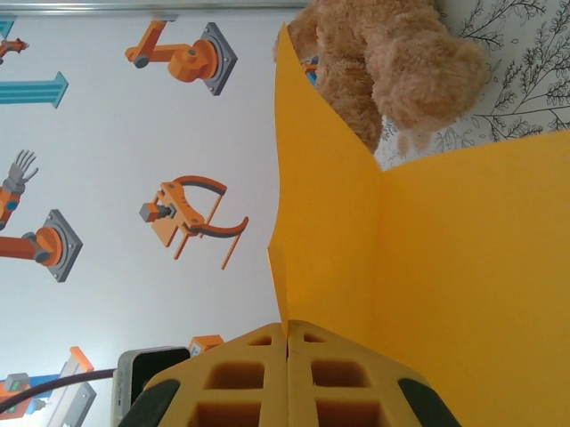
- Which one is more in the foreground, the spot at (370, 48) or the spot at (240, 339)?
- the spot at (240, 339)
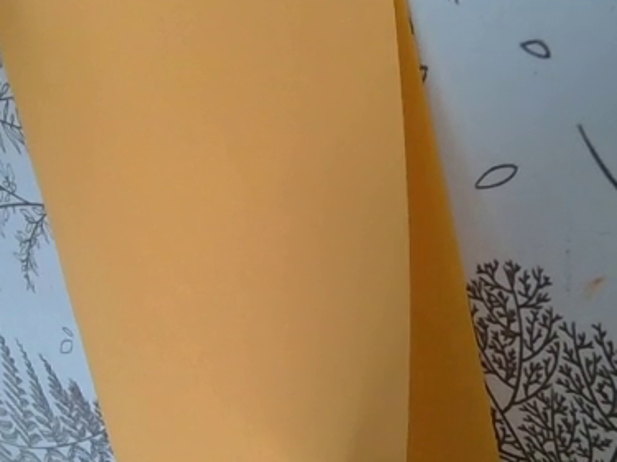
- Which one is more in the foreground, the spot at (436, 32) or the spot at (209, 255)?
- the spot at (436, 32)
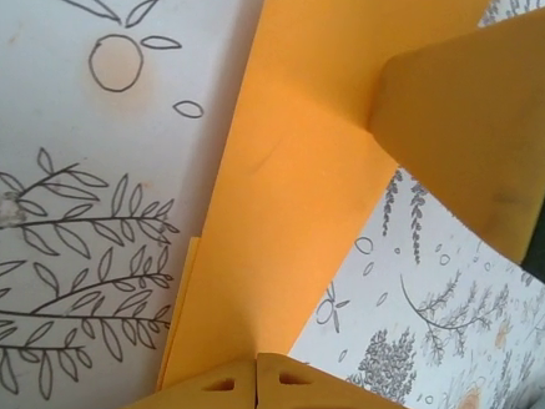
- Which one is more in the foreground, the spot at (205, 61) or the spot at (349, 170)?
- the spot at (205, 61)
